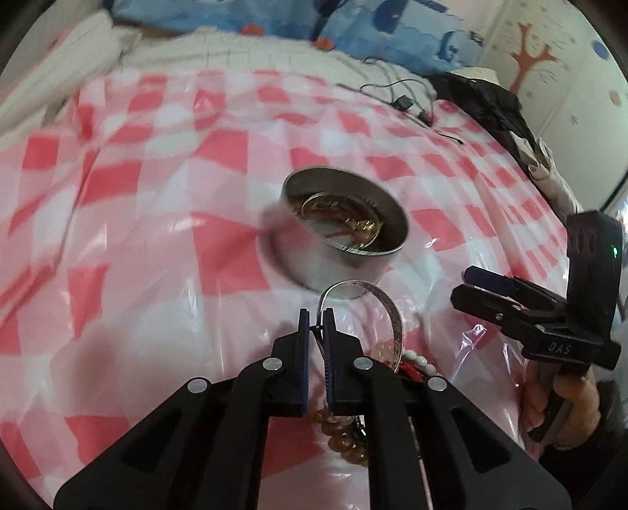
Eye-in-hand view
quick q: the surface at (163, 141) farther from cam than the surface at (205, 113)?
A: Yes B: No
B
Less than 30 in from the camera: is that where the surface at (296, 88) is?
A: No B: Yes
B
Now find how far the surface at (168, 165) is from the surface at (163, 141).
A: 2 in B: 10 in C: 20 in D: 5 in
A
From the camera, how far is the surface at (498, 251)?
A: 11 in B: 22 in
A
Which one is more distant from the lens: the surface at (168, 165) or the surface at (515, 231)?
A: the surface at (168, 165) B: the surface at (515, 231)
B
